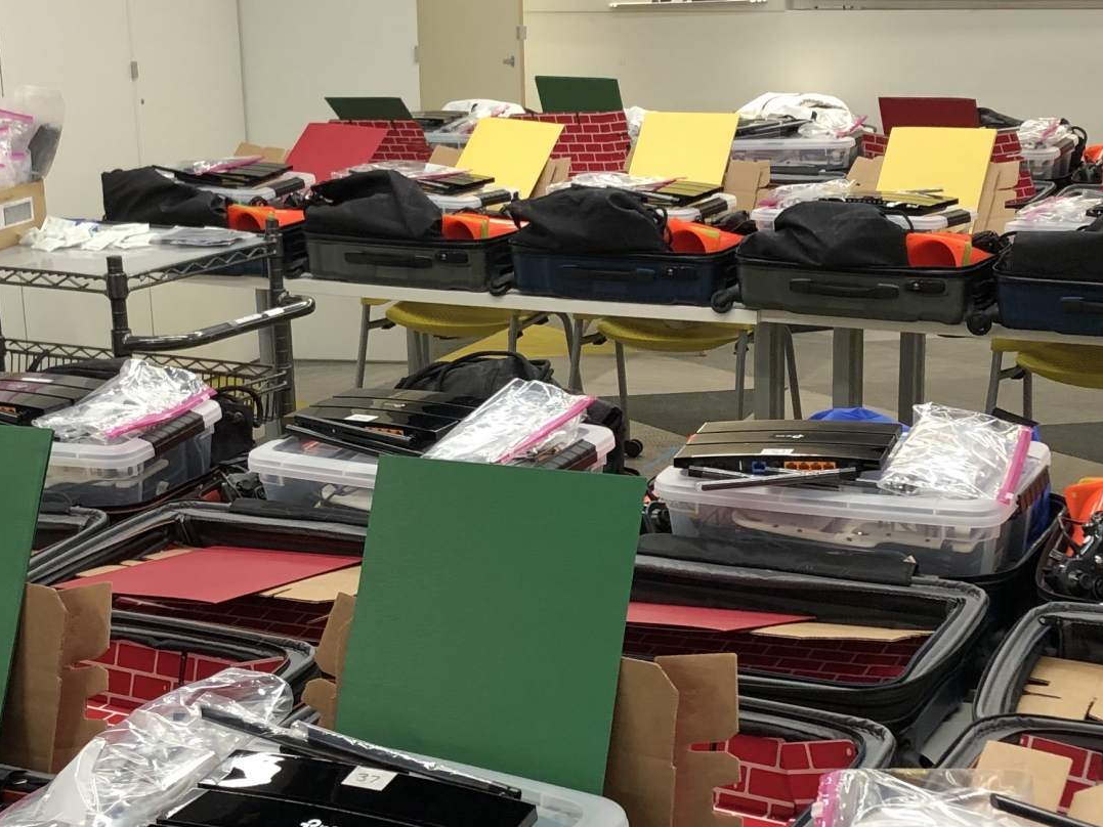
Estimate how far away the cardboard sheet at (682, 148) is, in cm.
447.3
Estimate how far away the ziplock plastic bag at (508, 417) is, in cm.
227.7
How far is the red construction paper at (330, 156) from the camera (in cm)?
482.0
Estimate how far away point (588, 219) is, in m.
3.67
